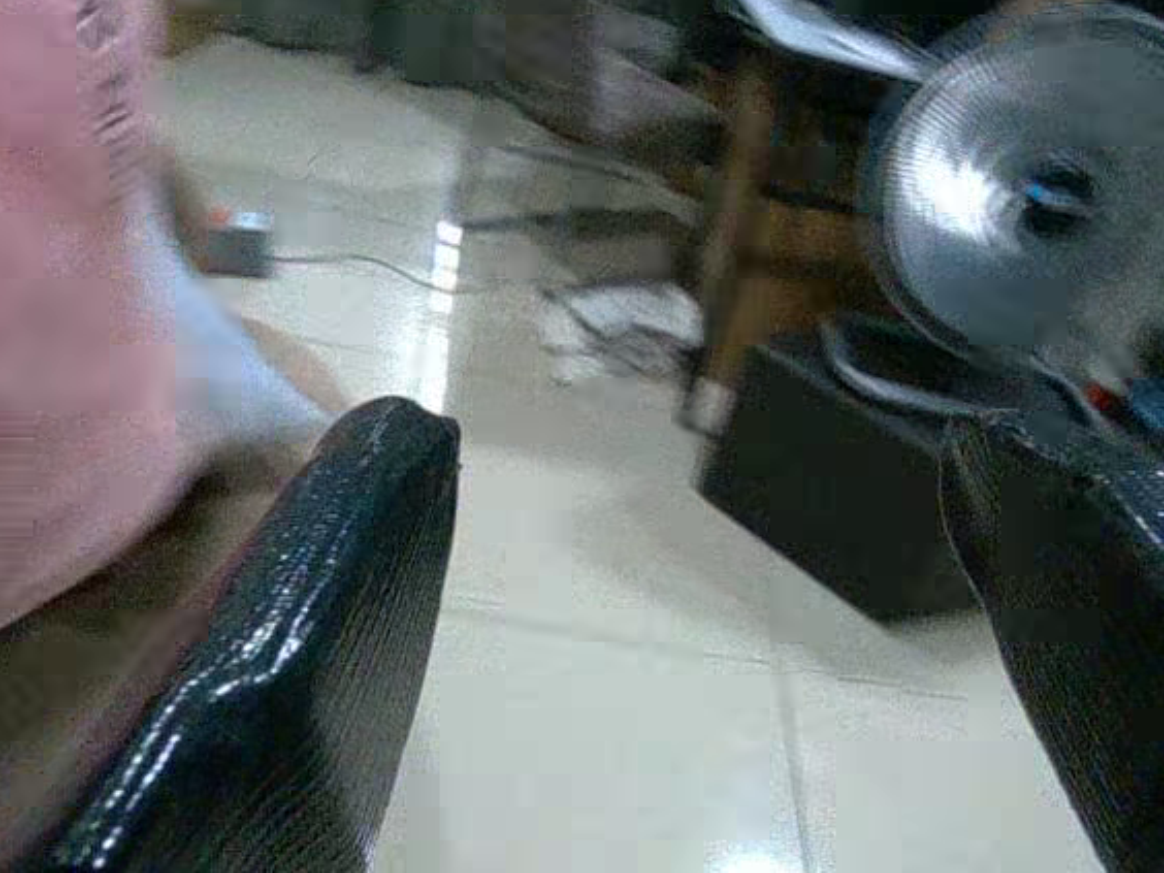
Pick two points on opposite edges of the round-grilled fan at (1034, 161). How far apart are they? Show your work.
Real size ≈ 36.6 cm
Endpoints: (936, 70), (1157, 275)
Size in the image = √((1157 − 936)² + (275 − 70)²) = 301 px
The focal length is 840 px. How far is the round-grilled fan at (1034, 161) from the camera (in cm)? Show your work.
Depth = focal length × real size ÷ size in the image = 840 × 36.6 ÷ 301 = 102.1 cm
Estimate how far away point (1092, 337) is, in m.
1.061
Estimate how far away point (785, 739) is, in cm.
100.7
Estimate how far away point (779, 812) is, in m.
0.940
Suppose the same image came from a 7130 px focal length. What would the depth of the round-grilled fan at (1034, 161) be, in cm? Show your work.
Depth = focal length × real size ÷ size in the image = 7130 × 36.6 ÷ 301 = 867.0 cm
